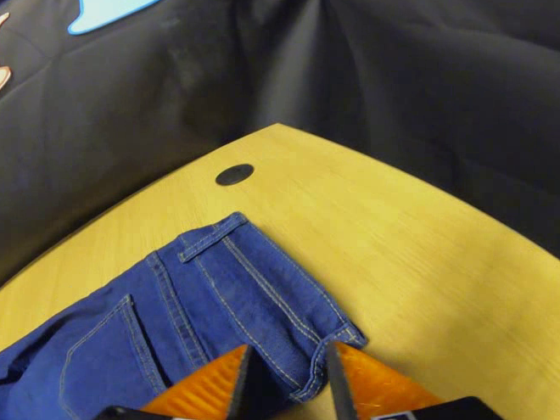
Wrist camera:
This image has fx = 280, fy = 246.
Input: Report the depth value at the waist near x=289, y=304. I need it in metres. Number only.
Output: 0.158
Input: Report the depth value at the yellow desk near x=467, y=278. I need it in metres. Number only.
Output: 0.148
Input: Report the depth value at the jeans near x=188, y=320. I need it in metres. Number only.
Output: 0.163
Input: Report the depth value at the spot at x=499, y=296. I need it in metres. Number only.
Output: 0.128
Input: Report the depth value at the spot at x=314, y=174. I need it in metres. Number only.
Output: 0.321
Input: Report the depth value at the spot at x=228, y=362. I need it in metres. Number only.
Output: 0.101
